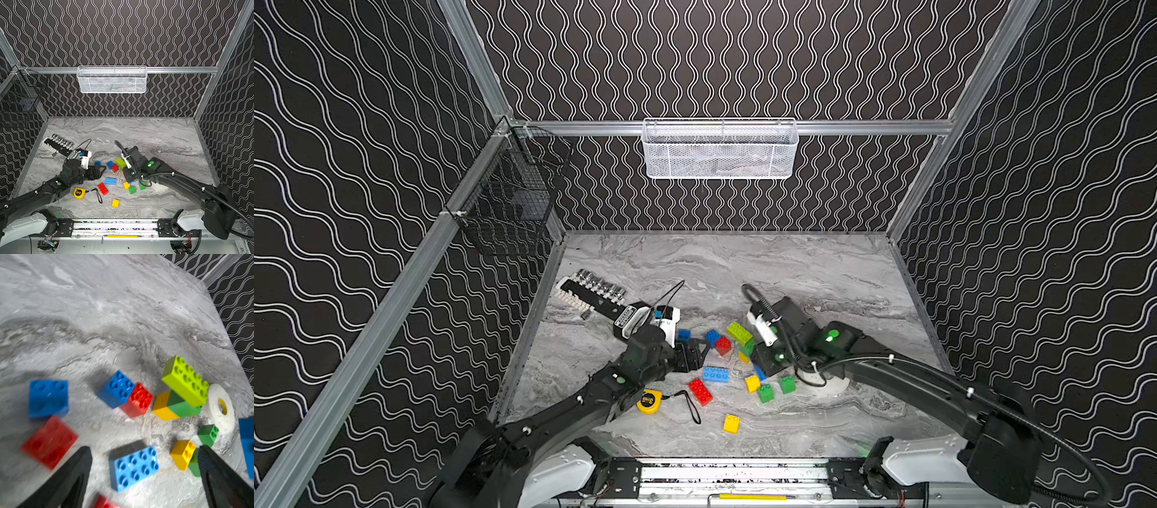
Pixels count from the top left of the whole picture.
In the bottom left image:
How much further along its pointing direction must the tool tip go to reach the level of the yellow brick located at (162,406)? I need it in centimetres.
12.2
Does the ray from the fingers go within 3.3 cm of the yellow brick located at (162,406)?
Nope.
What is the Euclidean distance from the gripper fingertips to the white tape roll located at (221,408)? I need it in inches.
14.1
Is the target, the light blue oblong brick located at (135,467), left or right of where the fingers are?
left
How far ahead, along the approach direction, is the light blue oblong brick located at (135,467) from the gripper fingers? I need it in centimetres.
4.9
